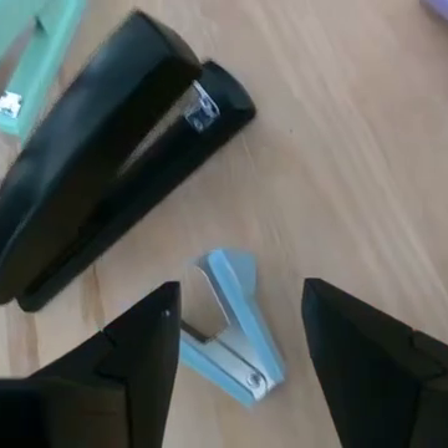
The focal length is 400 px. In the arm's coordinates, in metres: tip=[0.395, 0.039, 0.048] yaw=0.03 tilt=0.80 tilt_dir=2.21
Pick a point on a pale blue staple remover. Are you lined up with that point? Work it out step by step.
Pale blue staple remover: pixel (230, 342)
Where the gripper would land if lowered straight down: (297, 307)
Gap right in the picture ≈ -0.020 m
Gap up in the picture ≈ -0.012 m
Picture right, in the arm's axes = (cos(yaw), sin(yaw)) = (cos(0.03), sin(0.03)) = (1.000, 0.030)
Picture up, in the arm's axes = (-sin(yaw), cos(yaw)) = (-0.030, 1.000)
Move = gap right × picture right + gap up × picture up = -0.020 × (1.000, 0.030) + (-0.012) × (-0.030, 1.000) = (-0.020, -0.013) m
Target = tip + move = (0.395, 0.039) + (-0.020, -0.013) = (0.375, 0.026) m
Distance to move = √((-0.020)² + (-0.013)²) = 0.024 m
Lined up (within 0.02 m)? 0.024 ≥ 0.02, so no
